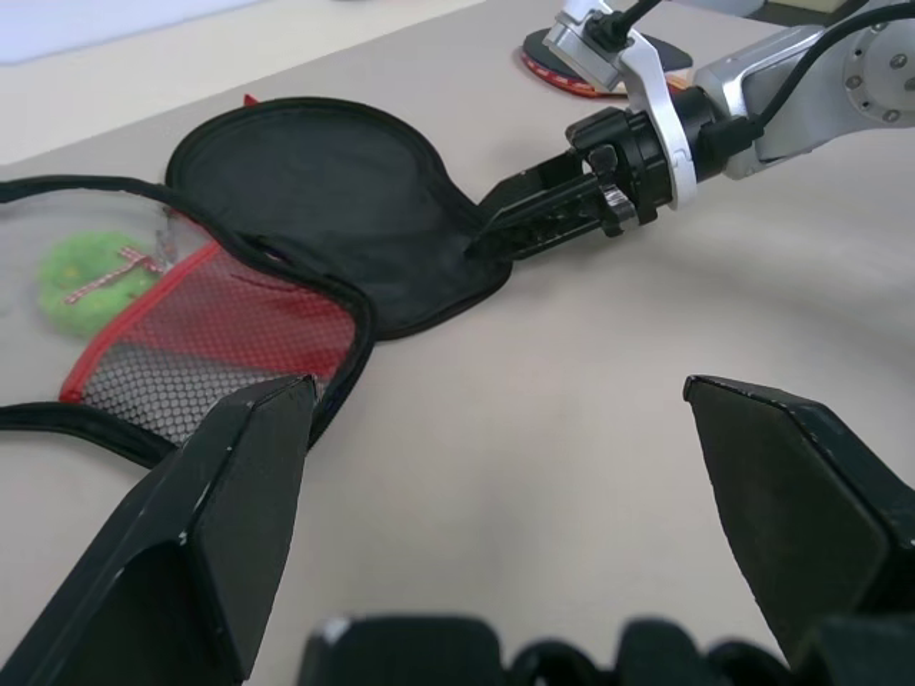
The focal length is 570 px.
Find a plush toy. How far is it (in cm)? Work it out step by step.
Position in the image: (93, 272)
Opposite edges: (45, 315), (133, 240)
Span in pixels = sqrt((133 - 45)**2 + (315 - 240)**2) = 116 px
Physical span ~ 6.2 cm
Depth = focal length * physical span / span in pixels = 570 * 6.2 / 116 = 30.5 cm
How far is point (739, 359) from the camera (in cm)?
27.5
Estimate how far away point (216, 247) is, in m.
0.308
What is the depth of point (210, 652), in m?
0.066
